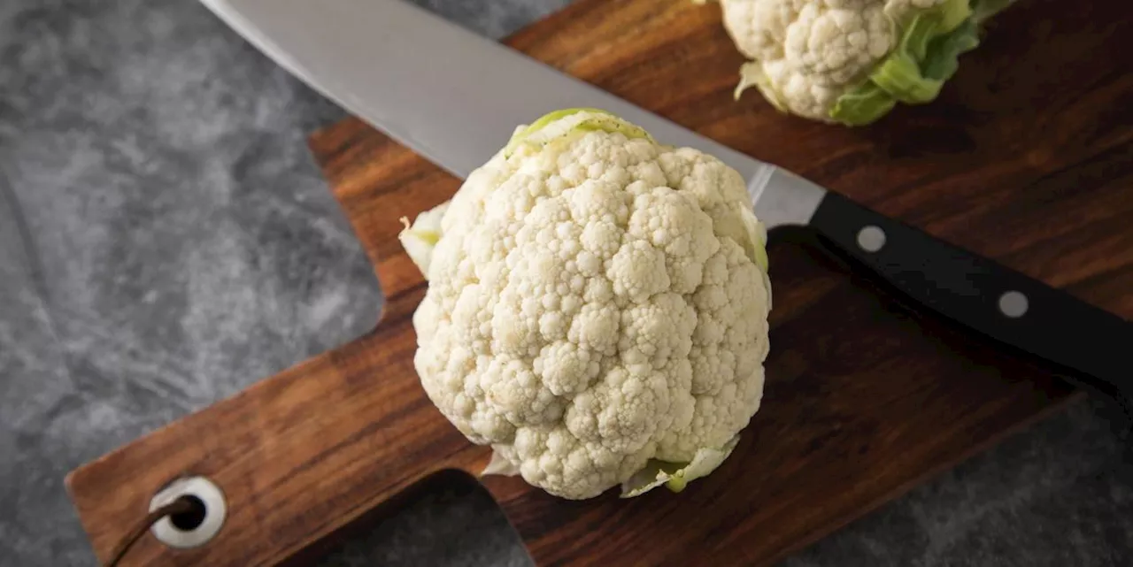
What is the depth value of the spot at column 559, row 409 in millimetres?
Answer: 486 millimetres
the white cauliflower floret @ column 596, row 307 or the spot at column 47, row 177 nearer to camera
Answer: The white cauliflower floret @ column 596, row 307
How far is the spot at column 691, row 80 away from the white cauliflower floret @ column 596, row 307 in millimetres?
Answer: 130 millimetres
